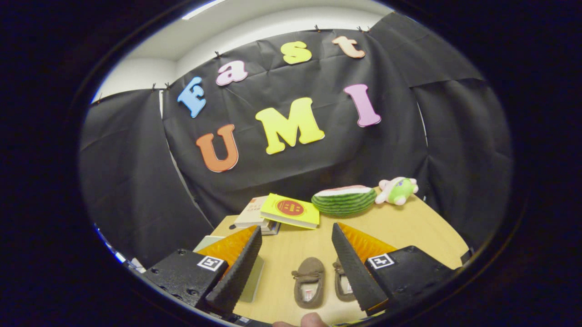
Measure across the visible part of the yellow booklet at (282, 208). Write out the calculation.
True size ≈ 26.7 cm
Edges: (262, 204), (319, 218)
Size in the image = √((319 - 262)² + (218 - 204)²) = 59 px
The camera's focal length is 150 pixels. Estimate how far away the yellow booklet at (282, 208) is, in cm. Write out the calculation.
Depth = focal length · true size / size in the image = 150 · 26.7 / 59 = 67.9 cm
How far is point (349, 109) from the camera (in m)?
0.776
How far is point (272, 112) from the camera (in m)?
0.843
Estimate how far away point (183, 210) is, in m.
0.880
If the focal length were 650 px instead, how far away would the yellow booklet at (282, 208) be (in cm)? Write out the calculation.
Depth = focal length · true size / size in the image = 650 · 26.7 / 59 = 294.2 cm
